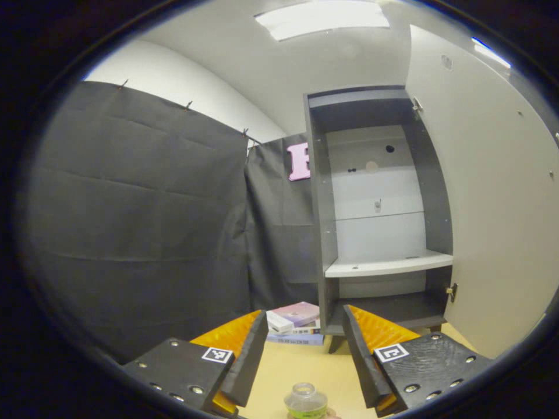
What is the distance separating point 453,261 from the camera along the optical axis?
297 millimetres

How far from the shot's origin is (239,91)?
6.259 ft

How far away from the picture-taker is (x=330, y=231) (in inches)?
23.21

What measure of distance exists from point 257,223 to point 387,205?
2.678 feet

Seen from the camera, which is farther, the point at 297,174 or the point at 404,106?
the point at 297,174

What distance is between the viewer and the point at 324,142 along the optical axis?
2.376 ft

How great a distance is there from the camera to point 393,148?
669 mm

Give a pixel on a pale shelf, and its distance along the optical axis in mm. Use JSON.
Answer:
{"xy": [388, 266], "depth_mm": 424}

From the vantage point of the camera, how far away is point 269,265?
1133 mm

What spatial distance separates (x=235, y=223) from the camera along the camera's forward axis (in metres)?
1.188

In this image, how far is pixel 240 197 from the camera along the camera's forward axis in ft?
4.215

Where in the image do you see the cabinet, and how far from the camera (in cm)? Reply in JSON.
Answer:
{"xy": [379, 215], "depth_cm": 67.2}

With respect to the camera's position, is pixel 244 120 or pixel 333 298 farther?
pixel 244 120

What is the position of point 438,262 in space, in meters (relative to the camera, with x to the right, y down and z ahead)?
(0.400, 0.157, 0.329)

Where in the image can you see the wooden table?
(300, 366)

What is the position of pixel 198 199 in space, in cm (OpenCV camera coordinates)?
(-47.9, -6.8, 103.2)

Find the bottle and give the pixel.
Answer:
(305, 401)

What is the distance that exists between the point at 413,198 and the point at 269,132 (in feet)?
7.235

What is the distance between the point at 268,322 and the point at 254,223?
0.745m

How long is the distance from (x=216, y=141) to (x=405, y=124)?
117.4 centimetres

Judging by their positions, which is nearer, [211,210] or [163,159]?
[163,159]
